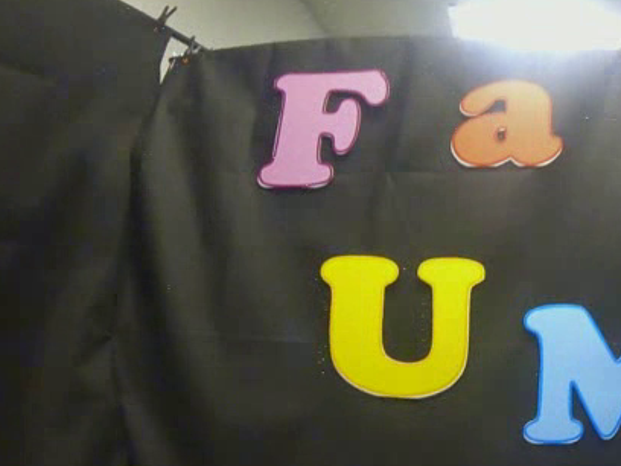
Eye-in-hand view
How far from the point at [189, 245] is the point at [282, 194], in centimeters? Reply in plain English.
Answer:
The segment joining the point at [282, 194] and the point at [189, 245] has a length of 22.2 centimeters.
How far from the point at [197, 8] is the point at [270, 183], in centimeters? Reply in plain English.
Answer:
The segment joining the point at [270, 183] and the point at [197, 8] has a length of 99.1 centimeters.
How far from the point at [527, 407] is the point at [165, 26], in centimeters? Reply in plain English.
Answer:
The segment joining the point at [165, 26] and the point at [527, 407] has a length of 131.2 centimeters.
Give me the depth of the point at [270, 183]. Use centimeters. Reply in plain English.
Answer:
Seen from the camera, the point at [270, 183] lies at a depth of 102.6 centimeters.
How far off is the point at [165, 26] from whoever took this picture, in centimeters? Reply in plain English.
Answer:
The point at [165, 26] sits 115.0 centimeters from the camera.
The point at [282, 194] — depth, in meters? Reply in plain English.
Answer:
In camera coordinates, the point at [282, 194] has a depth of 1.020 meters.
